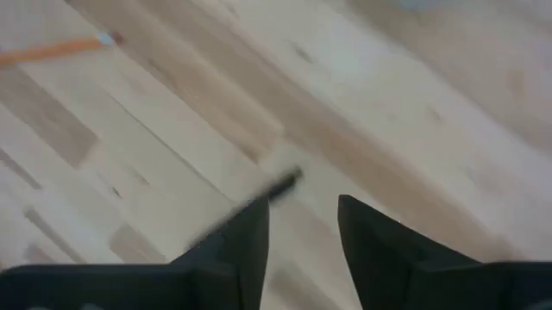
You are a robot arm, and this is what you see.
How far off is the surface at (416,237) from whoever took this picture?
Approximately 2.7 inches

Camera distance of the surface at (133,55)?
Approximately 10.7 inches

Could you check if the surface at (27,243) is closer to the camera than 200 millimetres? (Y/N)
N

